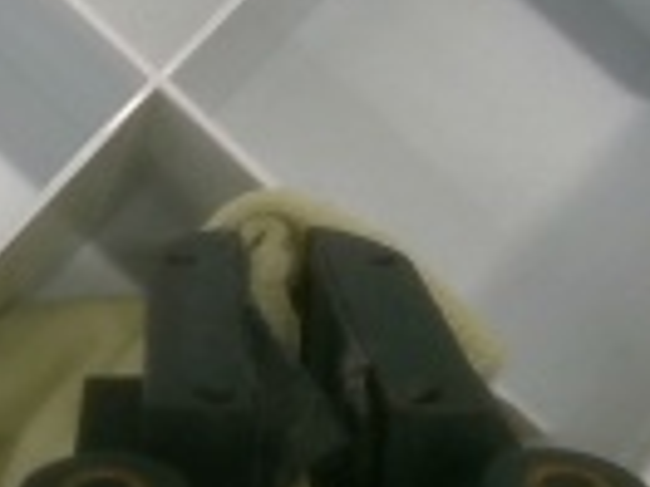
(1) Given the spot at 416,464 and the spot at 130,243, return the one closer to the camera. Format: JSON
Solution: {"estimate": "spot at 416,464"}
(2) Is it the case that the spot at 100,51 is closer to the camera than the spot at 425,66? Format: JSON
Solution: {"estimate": true}
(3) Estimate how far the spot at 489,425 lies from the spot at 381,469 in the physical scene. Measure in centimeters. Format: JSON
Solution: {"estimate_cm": 0.8}
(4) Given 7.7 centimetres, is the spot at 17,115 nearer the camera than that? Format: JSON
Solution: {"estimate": false}
